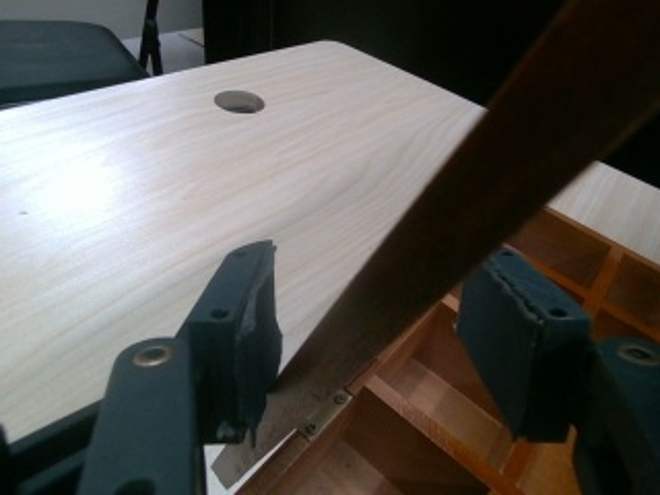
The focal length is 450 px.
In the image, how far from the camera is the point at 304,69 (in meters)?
0.536

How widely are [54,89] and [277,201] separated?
779mm

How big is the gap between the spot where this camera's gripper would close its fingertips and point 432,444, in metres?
0.088

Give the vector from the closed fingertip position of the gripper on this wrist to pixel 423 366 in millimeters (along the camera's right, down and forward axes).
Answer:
(44, 59, 138)

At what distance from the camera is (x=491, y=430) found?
0.229 meters

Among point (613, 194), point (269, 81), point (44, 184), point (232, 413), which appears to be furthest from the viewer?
point (269, 81)

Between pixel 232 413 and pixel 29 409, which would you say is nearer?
pixel 232 413

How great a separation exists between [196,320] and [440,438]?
0.410 feet

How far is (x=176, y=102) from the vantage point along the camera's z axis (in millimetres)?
423

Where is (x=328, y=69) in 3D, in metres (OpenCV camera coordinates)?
(-0.001, -0.219, 0.549)

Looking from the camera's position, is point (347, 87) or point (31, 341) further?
point (347, 87)

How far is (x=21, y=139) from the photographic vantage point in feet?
1.106

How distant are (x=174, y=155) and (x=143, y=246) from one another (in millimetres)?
107

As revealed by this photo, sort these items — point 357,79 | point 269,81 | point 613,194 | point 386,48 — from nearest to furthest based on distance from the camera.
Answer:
point 613,194, point 269,81, point 357,79, point 386,48

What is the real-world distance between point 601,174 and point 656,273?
24.1 cm

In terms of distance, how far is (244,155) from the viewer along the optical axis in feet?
1.227

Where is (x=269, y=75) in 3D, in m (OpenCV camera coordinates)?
(-0.069, -0.195, 0.505)

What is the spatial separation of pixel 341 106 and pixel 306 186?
16.0 cm

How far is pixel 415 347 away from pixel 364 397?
0.068 m

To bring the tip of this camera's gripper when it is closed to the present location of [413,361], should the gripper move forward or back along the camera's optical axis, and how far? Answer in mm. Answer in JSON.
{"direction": "forward", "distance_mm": 139}

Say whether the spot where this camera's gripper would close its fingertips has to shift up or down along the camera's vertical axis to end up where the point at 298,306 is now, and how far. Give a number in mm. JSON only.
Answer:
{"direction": "down", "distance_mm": 27}

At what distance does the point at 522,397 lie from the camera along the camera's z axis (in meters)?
0.071

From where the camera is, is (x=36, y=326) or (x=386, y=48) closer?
(x=36, y=326)

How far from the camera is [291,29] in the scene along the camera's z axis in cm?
129.3

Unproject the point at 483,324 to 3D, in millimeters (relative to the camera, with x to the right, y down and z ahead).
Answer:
(29, 15, 84)

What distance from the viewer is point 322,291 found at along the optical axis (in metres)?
0.279

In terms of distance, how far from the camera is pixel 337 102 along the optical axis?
48.5 cm
